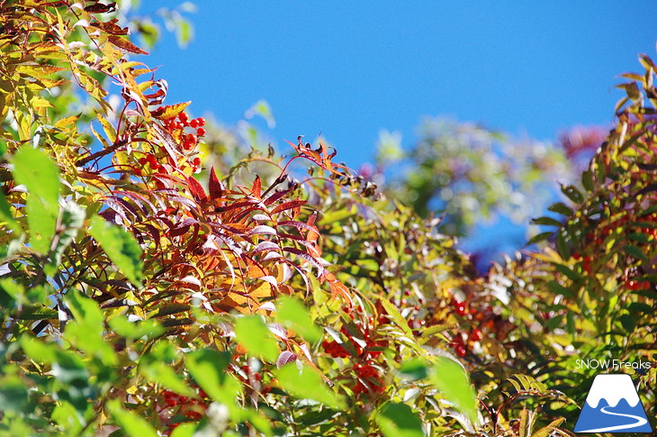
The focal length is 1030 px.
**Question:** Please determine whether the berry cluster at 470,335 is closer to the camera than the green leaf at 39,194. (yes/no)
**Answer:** no

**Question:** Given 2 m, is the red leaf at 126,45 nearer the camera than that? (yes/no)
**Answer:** yes

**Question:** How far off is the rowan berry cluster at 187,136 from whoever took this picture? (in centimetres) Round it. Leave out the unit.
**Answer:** 104

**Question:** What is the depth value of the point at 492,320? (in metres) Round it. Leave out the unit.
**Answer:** 1.43

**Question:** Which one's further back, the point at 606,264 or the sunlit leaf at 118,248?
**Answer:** point at 606,264

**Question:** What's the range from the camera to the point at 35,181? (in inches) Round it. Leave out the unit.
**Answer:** 26

